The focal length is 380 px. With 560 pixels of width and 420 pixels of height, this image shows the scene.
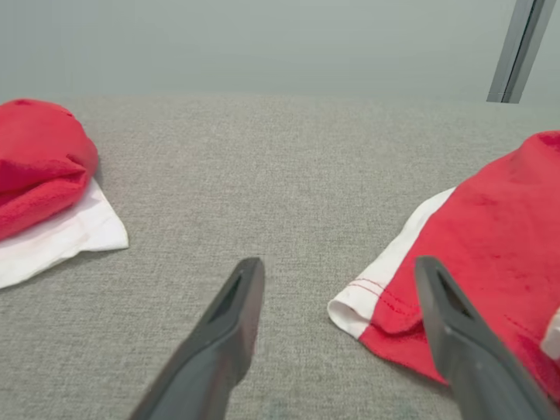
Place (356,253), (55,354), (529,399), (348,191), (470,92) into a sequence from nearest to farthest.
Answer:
(529,399) < (55,354) < (356,253) < (348,191) < (470,92)

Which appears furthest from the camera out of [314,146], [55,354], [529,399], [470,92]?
[470,92]

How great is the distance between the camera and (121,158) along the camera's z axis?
0.957ft

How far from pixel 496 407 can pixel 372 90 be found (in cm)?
68.0

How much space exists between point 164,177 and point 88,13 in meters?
0.541

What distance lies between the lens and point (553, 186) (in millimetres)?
170

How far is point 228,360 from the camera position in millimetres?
78

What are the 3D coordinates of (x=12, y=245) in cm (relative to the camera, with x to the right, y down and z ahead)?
(-13.6, 1.9, 21.5)

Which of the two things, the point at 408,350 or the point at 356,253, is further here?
the point at 356,253

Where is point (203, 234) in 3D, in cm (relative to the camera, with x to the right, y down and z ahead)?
(-4.1, 1.4, 21.6)

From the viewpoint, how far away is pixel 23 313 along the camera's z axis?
0.609 feet

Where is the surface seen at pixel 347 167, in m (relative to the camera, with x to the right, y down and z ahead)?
(0.047, -0.029, 0.262)

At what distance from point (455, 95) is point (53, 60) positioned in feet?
2.292

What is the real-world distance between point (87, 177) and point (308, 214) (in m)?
0.127

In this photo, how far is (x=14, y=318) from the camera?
184mm

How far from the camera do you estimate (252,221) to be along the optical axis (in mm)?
222

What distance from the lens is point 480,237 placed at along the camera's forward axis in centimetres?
16.8

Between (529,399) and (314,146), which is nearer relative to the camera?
(529,399)

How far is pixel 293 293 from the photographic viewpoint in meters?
0.178

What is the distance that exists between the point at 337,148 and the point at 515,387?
242mm

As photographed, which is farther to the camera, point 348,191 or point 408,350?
point 348,191

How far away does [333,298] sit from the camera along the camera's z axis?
17.3 centimetres

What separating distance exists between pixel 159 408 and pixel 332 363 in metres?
0.098
